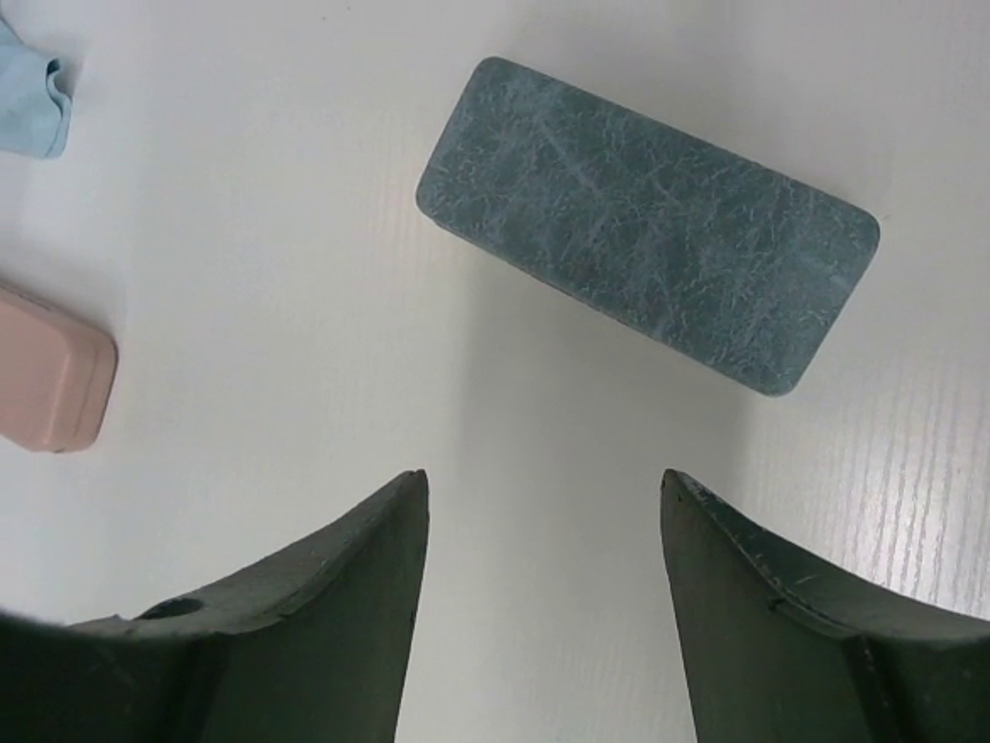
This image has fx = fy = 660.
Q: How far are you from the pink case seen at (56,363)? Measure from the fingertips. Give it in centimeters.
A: 32.0 centimeters.
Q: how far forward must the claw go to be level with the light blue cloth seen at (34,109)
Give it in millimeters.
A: 281 millimeters.
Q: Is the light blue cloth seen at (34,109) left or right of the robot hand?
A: Left.
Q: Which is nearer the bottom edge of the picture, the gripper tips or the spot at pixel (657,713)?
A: The spot at pixel (657,713).
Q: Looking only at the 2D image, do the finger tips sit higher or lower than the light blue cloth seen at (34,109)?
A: Lower.
